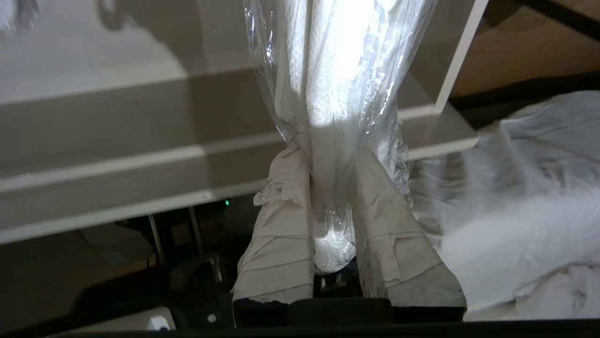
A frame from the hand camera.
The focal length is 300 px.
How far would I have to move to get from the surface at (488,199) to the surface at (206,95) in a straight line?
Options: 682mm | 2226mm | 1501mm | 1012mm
682mm
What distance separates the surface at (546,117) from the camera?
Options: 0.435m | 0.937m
0.937m
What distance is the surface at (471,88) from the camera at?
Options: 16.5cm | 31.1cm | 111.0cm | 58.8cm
111.0cm
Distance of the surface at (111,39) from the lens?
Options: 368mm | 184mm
368mm
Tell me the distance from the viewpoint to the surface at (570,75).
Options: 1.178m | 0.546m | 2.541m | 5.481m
1.178m
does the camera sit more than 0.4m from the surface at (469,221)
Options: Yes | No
Yes
